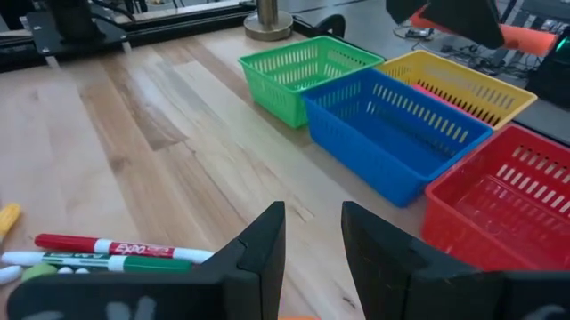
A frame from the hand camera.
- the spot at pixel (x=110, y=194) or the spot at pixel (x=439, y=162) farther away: the spot at pixel (x=439, y=162)
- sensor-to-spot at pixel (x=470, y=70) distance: 35.8 centimeters
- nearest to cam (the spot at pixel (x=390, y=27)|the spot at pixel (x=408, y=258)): the spot at pixel (x=408, y=258)
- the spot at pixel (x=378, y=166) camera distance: 25.2 centimeters
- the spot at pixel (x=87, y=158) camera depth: 29.6 centimeters
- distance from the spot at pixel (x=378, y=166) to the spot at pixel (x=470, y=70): 21.9 centimeters
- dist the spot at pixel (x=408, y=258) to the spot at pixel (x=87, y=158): 32.9 centimeters
